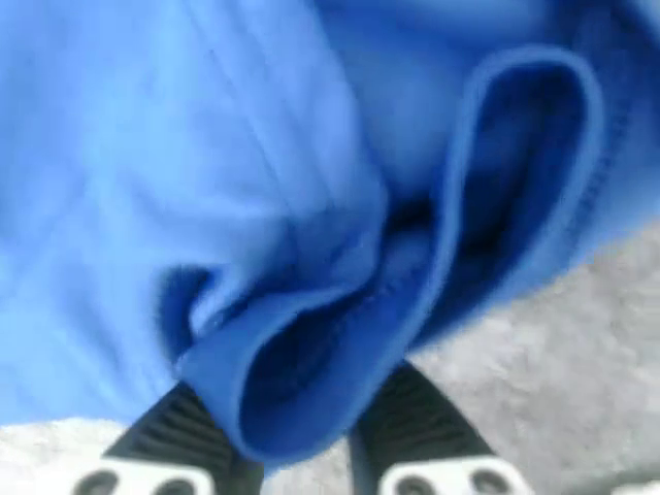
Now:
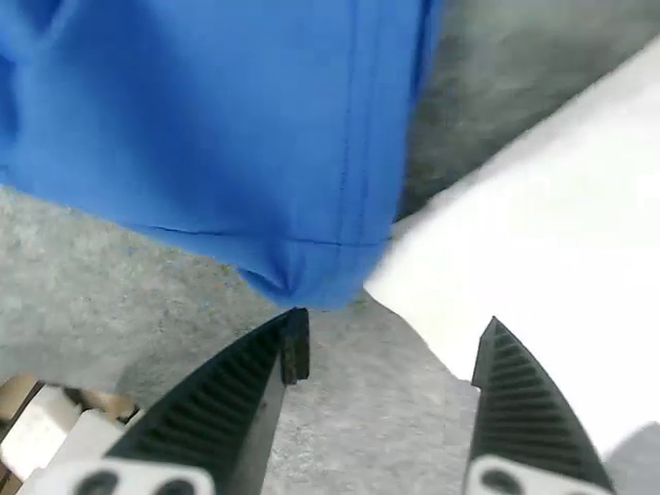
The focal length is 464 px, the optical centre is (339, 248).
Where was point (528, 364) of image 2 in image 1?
on the gripper
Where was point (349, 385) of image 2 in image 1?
out of view
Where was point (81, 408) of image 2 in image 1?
out of view
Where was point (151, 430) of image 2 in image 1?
on the gripper
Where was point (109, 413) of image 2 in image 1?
out of view
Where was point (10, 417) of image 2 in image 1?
out of view
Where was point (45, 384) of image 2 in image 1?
out of view
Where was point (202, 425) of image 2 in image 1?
on the gripper
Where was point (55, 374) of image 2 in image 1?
out of view
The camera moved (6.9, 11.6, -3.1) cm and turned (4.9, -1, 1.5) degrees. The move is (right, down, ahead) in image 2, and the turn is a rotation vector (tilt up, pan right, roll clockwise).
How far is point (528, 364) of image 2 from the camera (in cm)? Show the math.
In image 1: it moves with the camera, so can't triangulate
Depth: about 10.4 cm
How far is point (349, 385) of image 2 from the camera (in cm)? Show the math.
In image 1: out of view, so can't triangulate
Depth: about 23.9 cm
